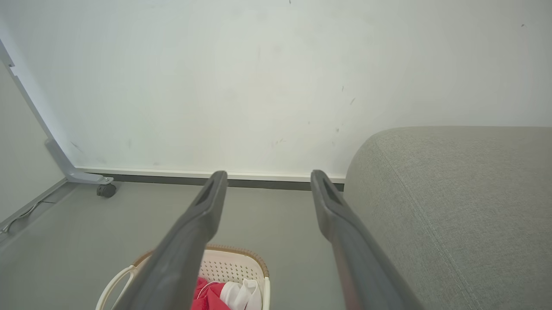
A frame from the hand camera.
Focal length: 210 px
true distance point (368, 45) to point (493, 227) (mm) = 466
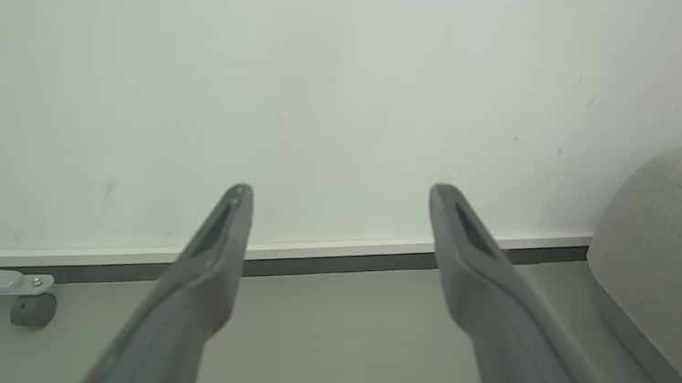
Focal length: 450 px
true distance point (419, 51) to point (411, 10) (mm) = 60
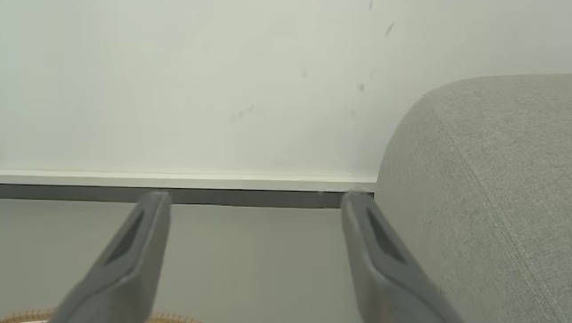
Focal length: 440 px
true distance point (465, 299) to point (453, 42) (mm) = 430
